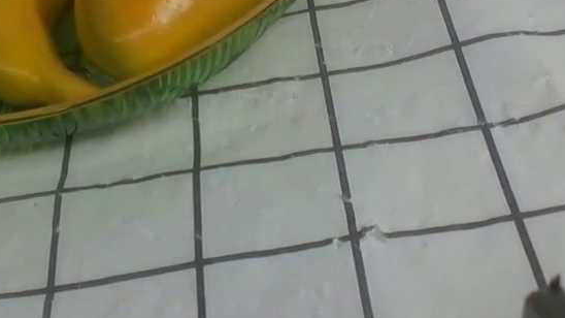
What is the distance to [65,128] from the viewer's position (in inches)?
12.39

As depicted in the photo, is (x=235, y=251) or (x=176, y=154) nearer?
(x=235, y=251)

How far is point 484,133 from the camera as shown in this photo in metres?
0.308

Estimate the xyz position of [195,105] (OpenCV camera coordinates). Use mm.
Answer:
(-32, -20, 341)

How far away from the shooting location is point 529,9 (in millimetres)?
348

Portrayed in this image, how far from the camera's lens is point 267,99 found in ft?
1.107

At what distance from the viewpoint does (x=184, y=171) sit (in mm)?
318

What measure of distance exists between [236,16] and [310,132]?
0.049 m

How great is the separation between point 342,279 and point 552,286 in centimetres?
5.8

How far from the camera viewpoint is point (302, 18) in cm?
36.7

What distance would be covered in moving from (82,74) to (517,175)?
168mm

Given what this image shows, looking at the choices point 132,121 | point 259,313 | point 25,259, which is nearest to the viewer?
point 259,313

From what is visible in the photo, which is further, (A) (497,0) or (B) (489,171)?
(A) (497,0)

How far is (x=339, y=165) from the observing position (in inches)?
12.15

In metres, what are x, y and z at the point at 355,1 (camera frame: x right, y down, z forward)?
(0.029, -0.062, 0.369)

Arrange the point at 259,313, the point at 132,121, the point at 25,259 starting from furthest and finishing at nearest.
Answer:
the point at 132,121 > the point at 25,259 > the point at 259,313

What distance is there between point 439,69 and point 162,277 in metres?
0.124

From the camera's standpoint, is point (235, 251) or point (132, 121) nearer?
point (235, 251)

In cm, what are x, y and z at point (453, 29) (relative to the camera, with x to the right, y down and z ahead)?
(6.2, -4.8, 34.7)

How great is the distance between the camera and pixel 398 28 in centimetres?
35.4

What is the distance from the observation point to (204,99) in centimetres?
34.3

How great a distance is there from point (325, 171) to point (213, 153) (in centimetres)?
4.1

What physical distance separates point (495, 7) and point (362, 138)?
8.1cm
